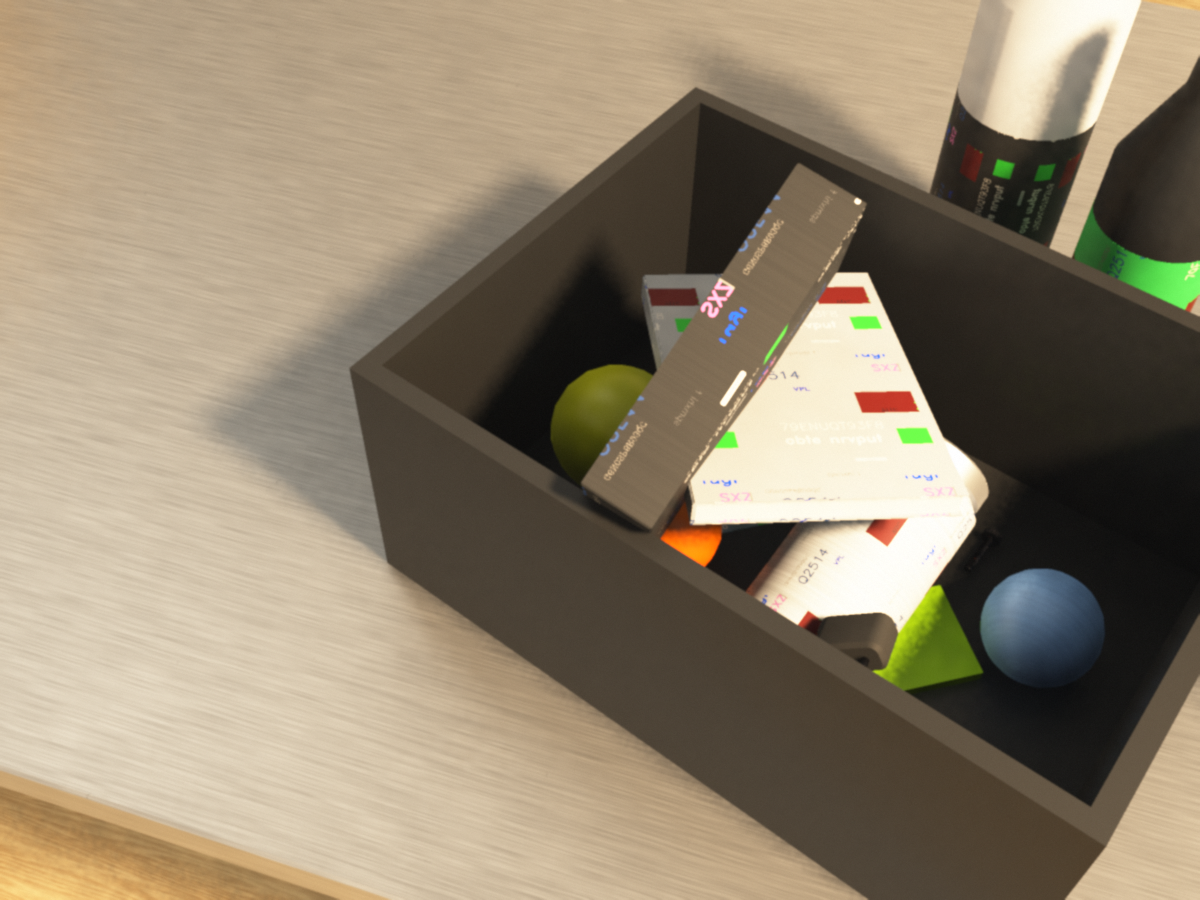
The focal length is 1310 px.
(1) How far is the box @ (x=725, y=351) to the ball @ (x=1042, y=628) in m?
Solution: 0.243 m
(2) How far is the book @ (x=818, y=419) to the plug @ (x=861, y=637) in m?
Solution: 0.110 m
(3) How far is the surface at (x=1009, y=616) to the surface at (x=612, y=229) in m?
Solution: 0.316 m
(4) How far is the surface at (x=734, y=166) to the surface at (x=971, y=349) in m?
Solution: 0.182 m
(5) How far is the surface at (x=631, y=765) to the surface at (x=984, y=11) in m?
Solution: 0.483 m
(6) What's the z-distance of the ball @ (x=1042, y=628) from the camera in m?
Solution: 0.686 m
(7) Has the surface at (x=631, y=765) got more than 1 m of space between it and the camera? Reply YES or NO.
Solution: NO
